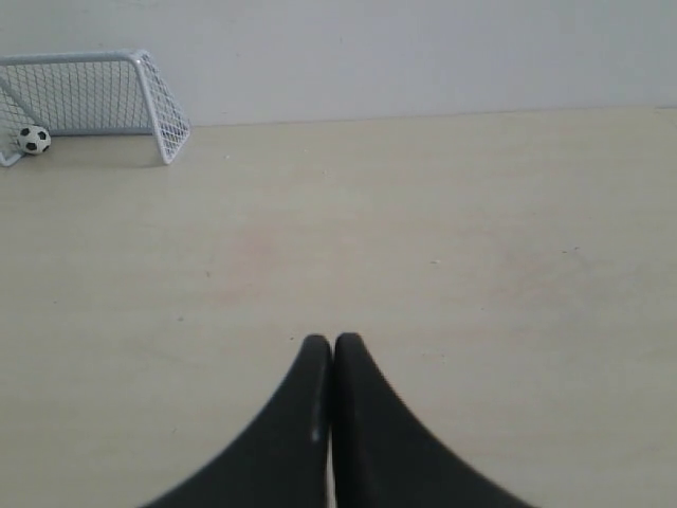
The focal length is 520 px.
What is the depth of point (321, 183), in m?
0.539
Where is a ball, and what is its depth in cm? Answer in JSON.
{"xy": [35, 141], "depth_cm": 61.5}
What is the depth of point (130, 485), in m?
0.286
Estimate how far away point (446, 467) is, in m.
0.068
